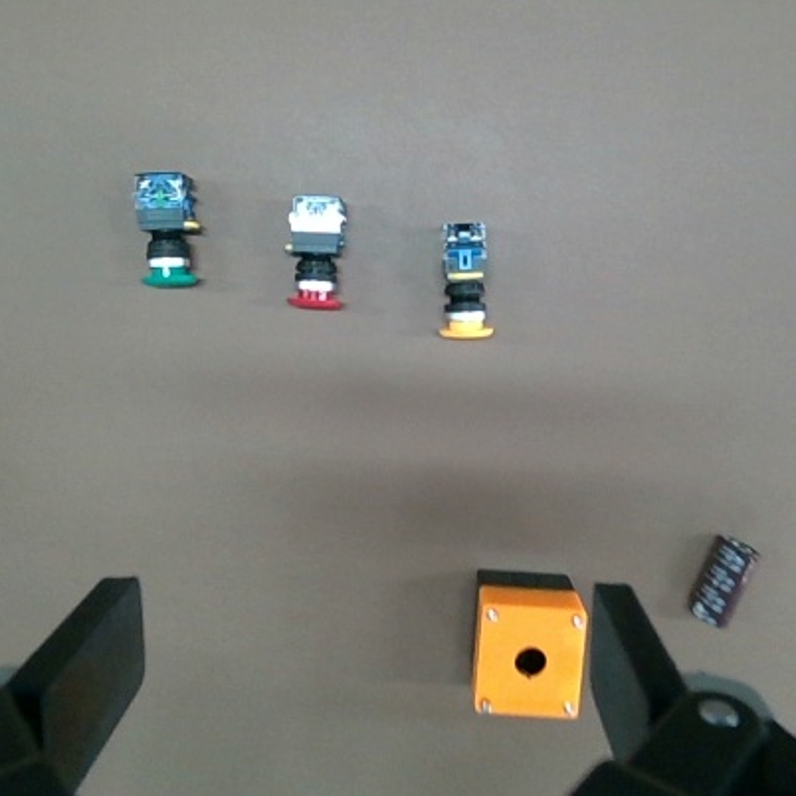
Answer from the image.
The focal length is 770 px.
Q: Could you work out how far sideways the hand has to go to line up with the orange box located at x=531, y=616 in meters? Digits only. Use signs: + is right.
A: +0.087
Q: i need the depth for the orange box located at x=531, y=616
[meters] Digits only.
A: 0.523
